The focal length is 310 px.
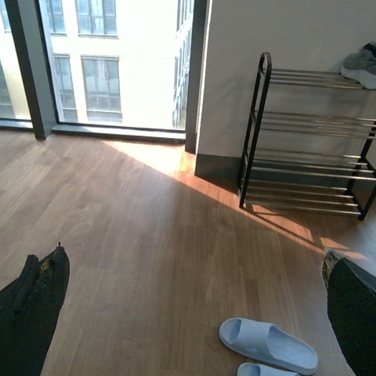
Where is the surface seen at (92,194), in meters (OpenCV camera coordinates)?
(-0.374, 0.026, 1.194)

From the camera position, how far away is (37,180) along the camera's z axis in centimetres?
126.5

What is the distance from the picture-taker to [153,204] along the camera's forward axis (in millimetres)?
1159

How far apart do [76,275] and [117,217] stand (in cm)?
26.9

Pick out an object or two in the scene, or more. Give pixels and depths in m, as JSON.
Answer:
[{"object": "slide", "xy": [268, 346], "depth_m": 0.682}]

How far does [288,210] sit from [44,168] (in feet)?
3.405

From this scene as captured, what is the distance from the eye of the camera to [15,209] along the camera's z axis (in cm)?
109.6

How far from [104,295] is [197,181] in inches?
25.24

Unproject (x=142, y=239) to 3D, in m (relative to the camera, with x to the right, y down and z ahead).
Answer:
(-0.148, 0.165, 0.998)

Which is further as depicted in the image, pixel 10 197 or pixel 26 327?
pixel 10 197

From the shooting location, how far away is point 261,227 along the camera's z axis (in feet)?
3.555

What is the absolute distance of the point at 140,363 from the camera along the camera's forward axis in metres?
0.678

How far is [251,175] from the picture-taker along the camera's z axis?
4.458 feet

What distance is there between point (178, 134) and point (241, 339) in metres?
1.114

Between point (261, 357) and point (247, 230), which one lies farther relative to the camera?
point (247, 230)

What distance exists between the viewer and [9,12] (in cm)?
130.4

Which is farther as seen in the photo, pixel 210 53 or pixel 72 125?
pixel 72 125

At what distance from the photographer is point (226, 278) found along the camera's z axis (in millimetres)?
887
